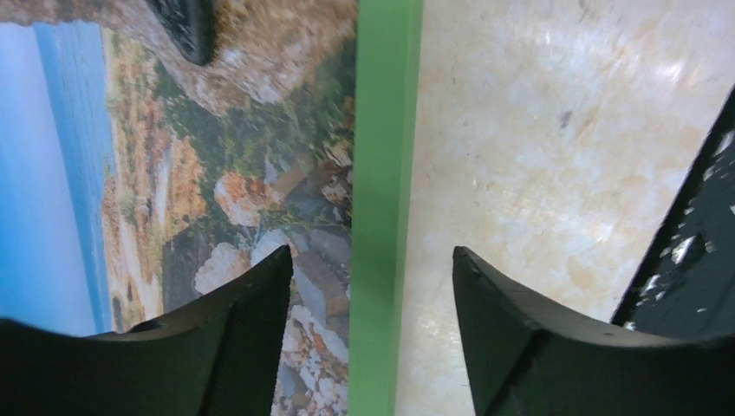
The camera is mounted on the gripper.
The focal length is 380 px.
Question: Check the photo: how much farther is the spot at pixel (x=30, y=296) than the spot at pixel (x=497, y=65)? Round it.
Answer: The spot at pixel (x=30, y=296) is farther by 10cm.

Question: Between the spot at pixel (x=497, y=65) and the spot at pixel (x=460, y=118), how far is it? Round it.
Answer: Somewhere around 4cm.

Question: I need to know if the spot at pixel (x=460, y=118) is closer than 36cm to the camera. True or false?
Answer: True.

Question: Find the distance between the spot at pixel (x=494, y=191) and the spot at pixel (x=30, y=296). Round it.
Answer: I'd say 41cm.

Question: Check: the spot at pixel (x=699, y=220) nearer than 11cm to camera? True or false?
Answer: False.

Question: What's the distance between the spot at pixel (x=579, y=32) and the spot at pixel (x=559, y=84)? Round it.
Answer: The distance is about 3cm.

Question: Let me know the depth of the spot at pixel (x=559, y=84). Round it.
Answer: Close to 23cm.

